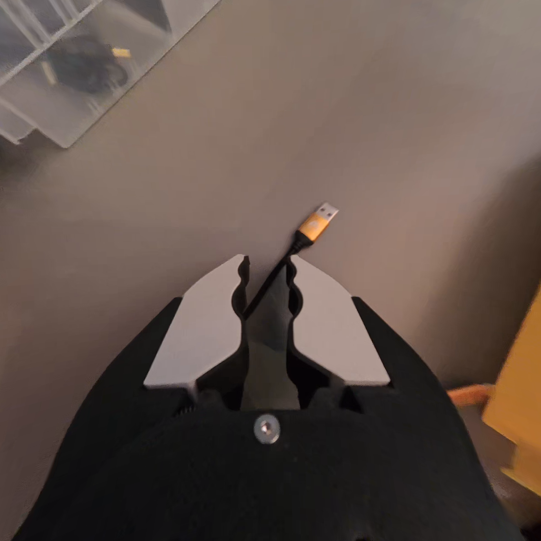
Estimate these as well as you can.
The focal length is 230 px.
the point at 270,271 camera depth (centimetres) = 15.6
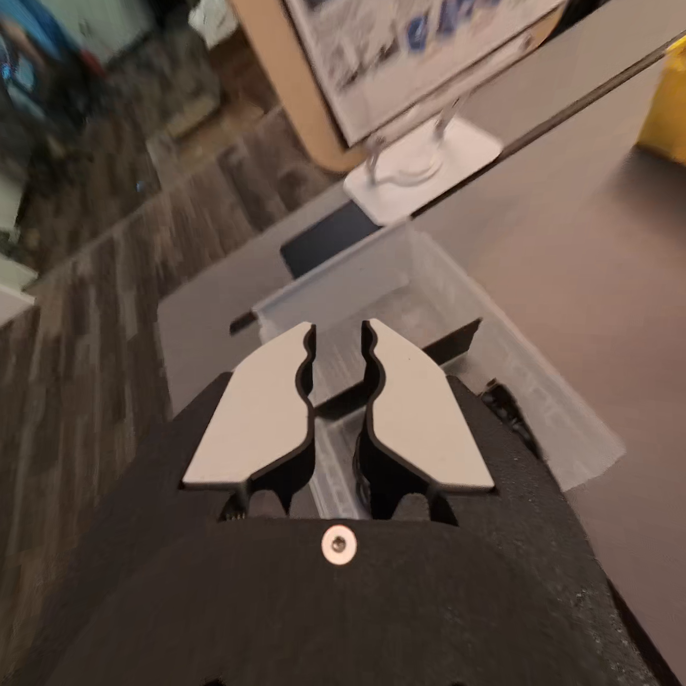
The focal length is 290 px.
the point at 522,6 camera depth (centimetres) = 30.9
